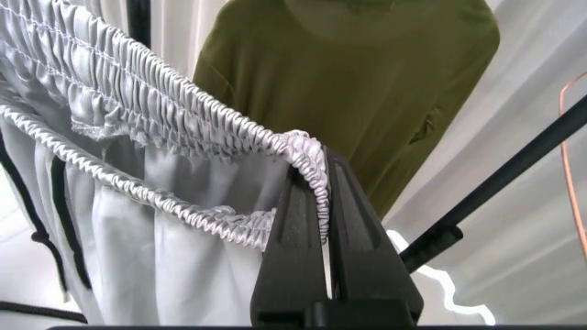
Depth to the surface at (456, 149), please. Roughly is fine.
97 centimetres
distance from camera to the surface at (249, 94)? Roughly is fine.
39 centimetres
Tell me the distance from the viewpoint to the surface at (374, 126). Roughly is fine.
47 centimetres
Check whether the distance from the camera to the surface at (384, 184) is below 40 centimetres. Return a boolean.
false
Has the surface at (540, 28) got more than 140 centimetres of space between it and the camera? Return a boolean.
false
